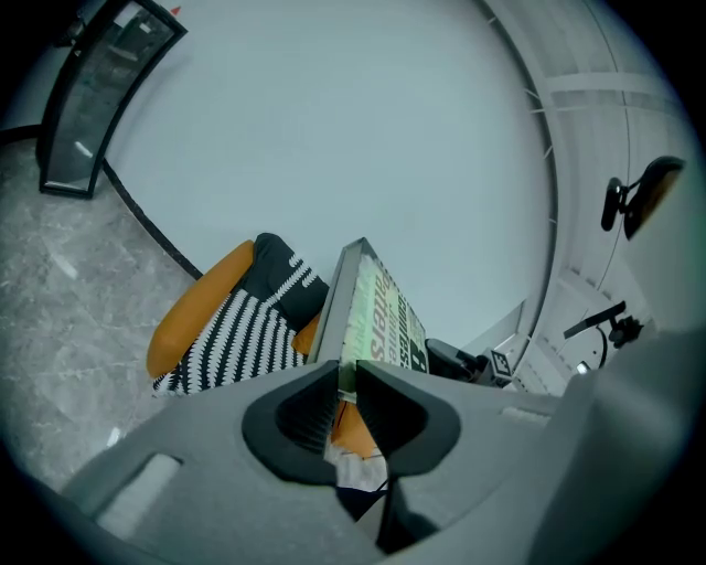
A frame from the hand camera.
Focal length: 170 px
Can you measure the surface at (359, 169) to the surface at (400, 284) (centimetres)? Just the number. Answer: 74.0
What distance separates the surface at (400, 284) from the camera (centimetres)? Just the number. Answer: 109.7
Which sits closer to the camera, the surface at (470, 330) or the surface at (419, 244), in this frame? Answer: surface at (419, 244)
